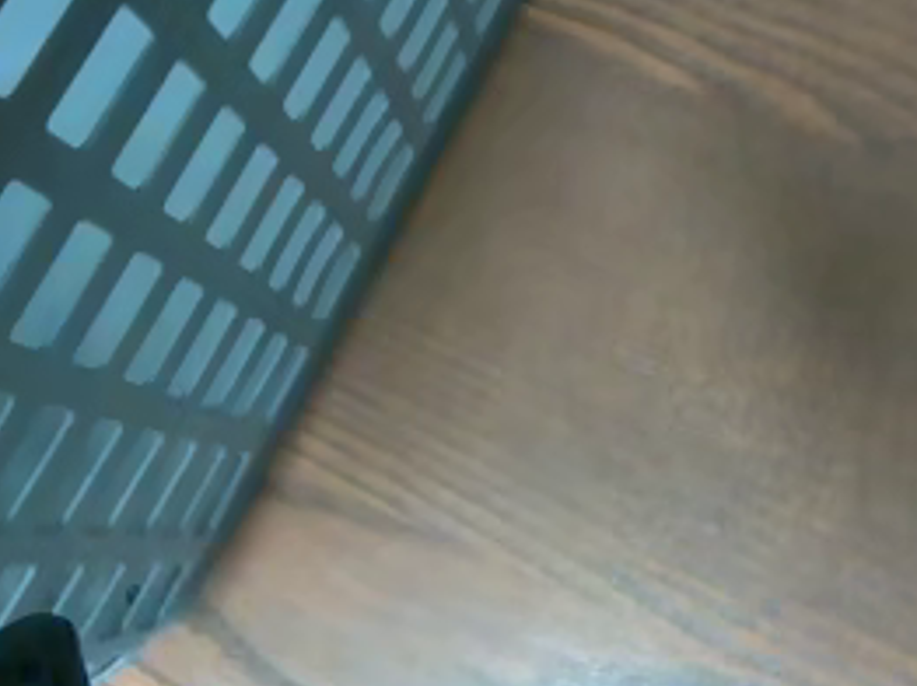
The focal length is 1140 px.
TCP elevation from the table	0.286 metres
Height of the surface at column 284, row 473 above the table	0.000 metres
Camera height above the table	0.386 metres
